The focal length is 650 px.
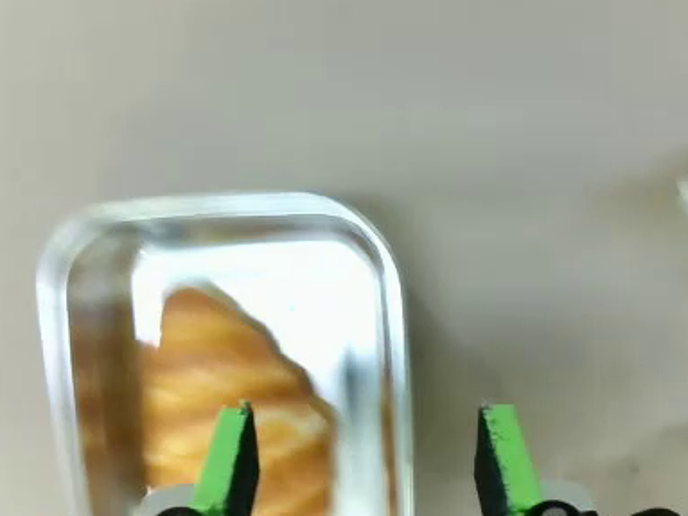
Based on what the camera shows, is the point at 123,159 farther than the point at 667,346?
Yes

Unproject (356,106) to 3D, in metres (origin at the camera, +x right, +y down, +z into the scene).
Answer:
(0.005, -0.060, 0.256)

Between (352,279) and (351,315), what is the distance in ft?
0.05

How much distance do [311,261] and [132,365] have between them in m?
0.09

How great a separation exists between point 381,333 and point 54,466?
0.17m

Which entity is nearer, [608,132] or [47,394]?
[608,132]

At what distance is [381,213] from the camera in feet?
0.84

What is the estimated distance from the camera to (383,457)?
26.2 centimetres

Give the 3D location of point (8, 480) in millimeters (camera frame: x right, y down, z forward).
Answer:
(-172, 116, 291)

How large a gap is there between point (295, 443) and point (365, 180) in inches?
4.15

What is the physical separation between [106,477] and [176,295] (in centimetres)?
7.9

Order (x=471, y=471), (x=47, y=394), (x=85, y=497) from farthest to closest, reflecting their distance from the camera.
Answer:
1. (x=47, y=394)
2. (x=471, y=471)
3. (x=85, y=497)

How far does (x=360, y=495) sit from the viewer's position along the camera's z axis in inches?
10.42

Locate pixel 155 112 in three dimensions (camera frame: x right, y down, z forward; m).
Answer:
(-0.081, -0.063, 0.268)

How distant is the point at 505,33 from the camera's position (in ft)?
0.81

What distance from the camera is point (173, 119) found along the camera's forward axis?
267 millimetres

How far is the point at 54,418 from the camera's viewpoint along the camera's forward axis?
284 mm

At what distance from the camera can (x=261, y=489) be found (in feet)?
0.75

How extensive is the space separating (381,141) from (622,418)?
0.15 meters

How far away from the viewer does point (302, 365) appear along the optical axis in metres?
0.26

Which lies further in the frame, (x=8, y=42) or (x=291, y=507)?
(x=8, y=42)

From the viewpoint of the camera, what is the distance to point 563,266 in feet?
0.81

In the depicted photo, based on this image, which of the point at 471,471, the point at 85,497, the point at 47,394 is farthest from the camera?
the point at 47,394
